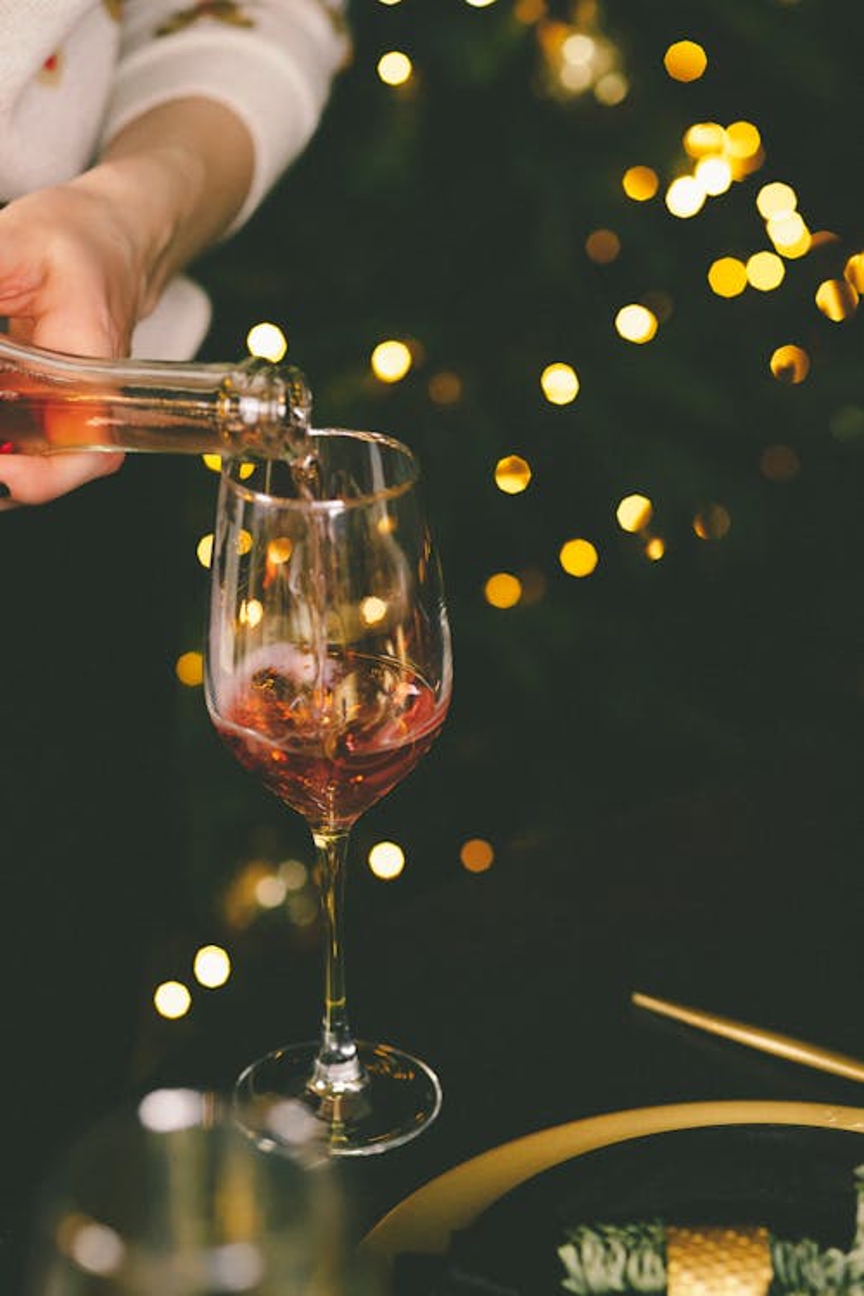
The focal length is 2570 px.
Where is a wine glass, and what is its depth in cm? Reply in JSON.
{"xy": [330, 719], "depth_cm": 83.0}
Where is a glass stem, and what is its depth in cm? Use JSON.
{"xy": [336, 1001], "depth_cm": 82.9}
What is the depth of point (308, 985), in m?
0.868
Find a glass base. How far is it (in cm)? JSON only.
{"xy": [337, 1101], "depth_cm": 83.1}
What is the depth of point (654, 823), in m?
0.950
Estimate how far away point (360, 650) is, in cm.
82.4
